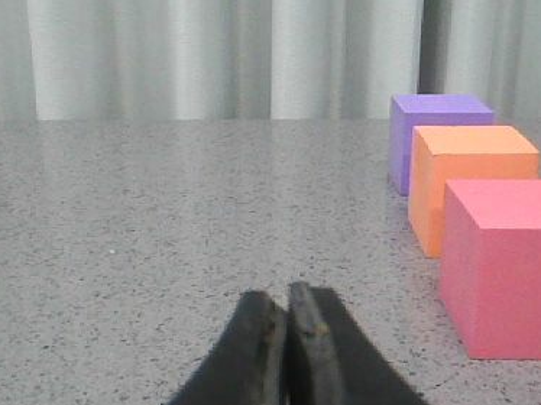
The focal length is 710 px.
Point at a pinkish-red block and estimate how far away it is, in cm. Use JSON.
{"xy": [535, 253], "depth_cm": 28.5}
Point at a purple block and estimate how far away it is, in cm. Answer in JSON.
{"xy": [410, 109], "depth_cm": 48.2}
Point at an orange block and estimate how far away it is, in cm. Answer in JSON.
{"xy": [465, 149], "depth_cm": 38.5}
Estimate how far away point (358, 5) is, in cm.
70.9
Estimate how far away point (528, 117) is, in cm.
70.5
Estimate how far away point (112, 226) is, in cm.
43.7
